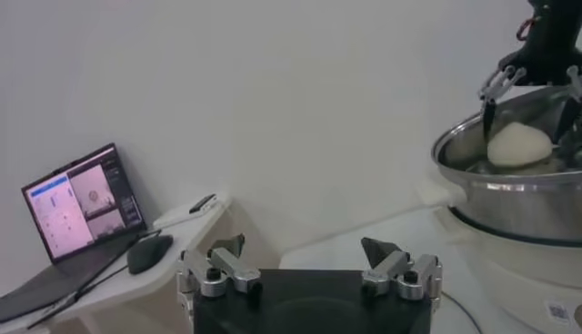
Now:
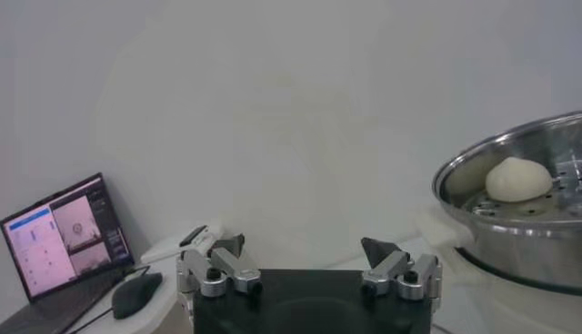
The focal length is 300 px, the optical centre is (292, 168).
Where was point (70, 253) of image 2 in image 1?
[87, 219]
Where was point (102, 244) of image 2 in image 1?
[116, 211]
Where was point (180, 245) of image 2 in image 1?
[190, 212]
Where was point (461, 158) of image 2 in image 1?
[463, 126]
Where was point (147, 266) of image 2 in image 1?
[159, 230]
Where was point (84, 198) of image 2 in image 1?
[98, 167]
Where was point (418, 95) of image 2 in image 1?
[425, 66]
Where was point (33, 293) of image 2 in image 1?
[55, 255]
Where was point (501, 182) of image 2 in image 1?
[502, 148]
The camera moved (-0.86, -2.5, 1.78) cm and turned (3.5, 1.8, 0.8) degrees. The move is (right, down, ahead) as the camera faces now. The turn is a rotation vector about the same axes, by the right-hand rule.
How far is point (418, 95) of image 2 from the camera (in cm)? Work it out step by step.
In image 1: (425, 66)
Lens distortion: small
Without the rotation = (425, 66) rotated by (-3.5, -1.8, -0.8) degrees = (410, 86)
Parallax in y = 86 - 95 = -9 px, too small to triangulate
Depth ≈ 62.3 cm
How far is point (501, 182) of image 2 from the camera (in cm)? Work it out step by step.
In image 1: (502, 148)
Lens distortion: small
Without the rotation = (502, 148) rotated by (-3.5, -1.8, -0.8) degrees = (488, 164)
Parallax in y = 164 - 182 = -18 px
Pixels from centre = 164 - 168 = -4 px
Depth = (focal length × move down - pixels from centre × move ahead) / parallax = (300 × (-2.5) - (-4) × 1.78) / (-18) = (-750 - (-7.12)) / (-18) = -742.88 / (-18) = 41.3 cm
